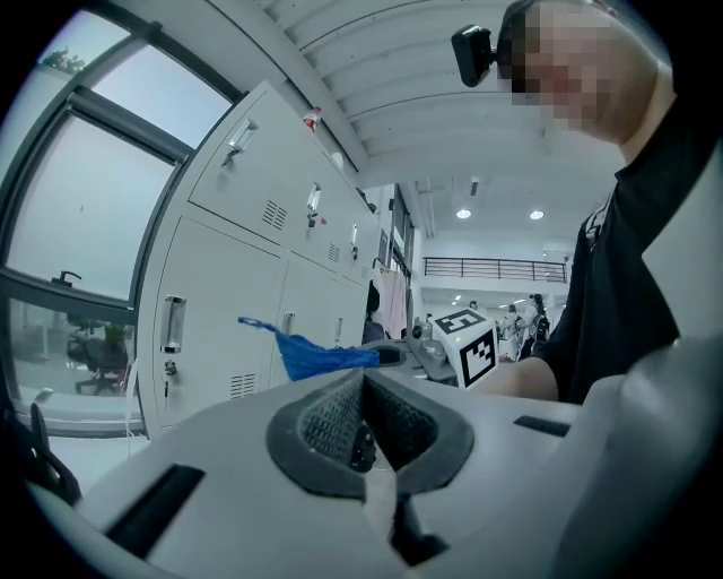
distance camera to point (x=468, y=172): 1.2 m.
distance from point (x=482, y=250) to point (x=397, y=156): 5.1 m.
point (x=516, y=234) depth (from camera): 4.5 m.
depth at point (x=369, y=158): 1.6 m.
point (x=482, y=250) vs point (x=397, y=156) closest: Point (x=397, y=156).
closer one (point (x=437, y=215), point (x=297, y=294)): Point (x=297, y=294).
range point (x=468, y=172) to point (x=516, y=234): 5.5 m.
